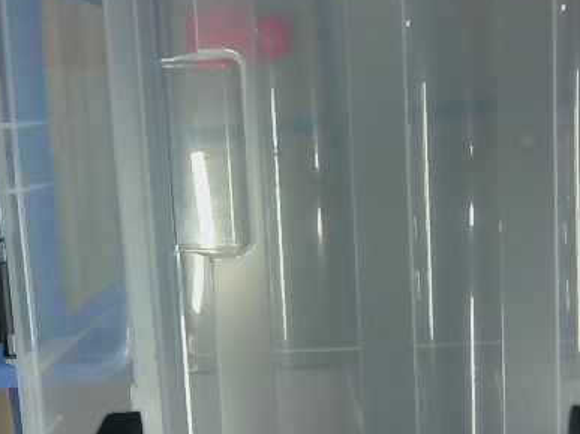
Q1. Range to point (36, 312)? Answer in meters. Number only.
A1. 0.303

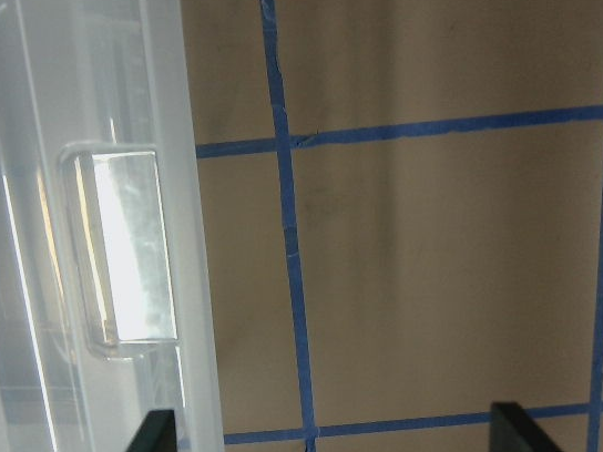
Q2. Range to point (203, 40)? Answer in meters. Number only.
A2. 0.352

